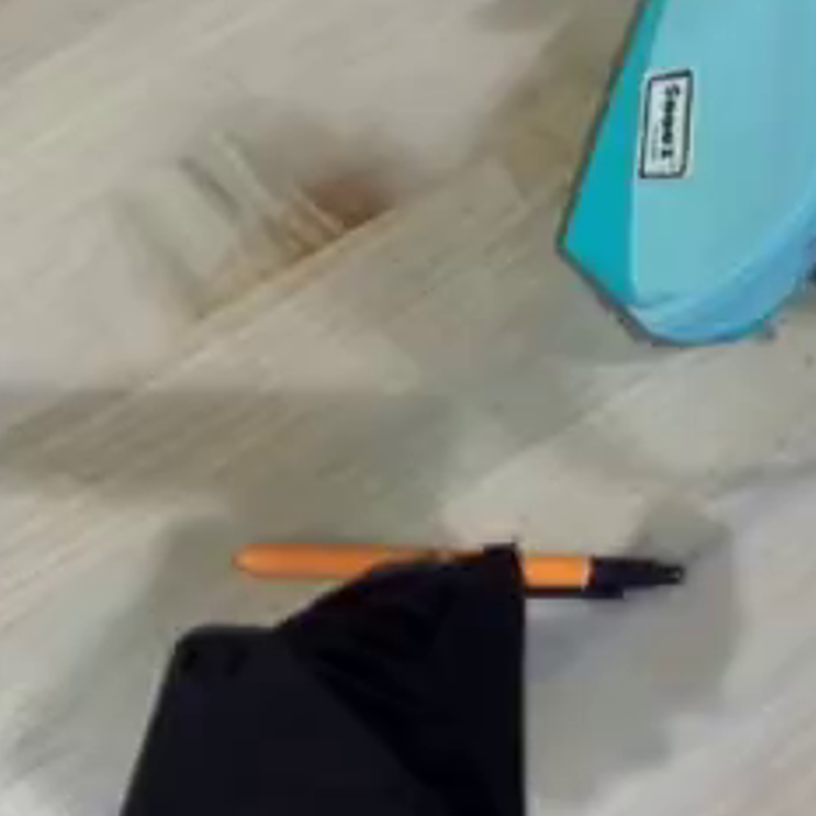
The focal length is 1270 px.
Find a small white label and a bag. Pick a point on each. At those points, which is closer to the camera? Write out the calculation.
Small white label: at (667, 92), depth ≈ 39.5 cm
Bag: at (814, 29), depth ≈ 35.8 cm
Comparison: 35.8 < 39.5
Closer to the camera: bag
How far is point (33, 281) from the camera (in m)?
0.39
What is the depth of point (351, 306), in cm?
41.2
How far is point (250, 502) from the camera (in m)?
0.40
